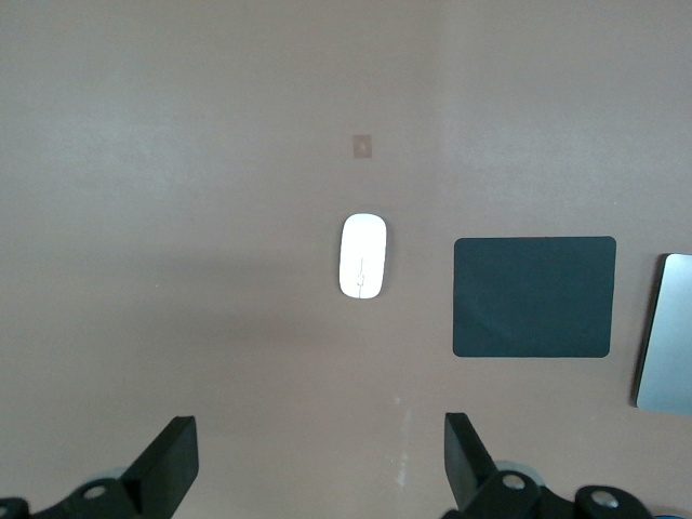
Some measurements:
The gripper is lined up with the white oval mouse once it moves 2.9 cm to the right and 6.3 cm up.
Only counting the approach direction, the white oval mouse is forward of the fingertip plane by 39.4 cm.
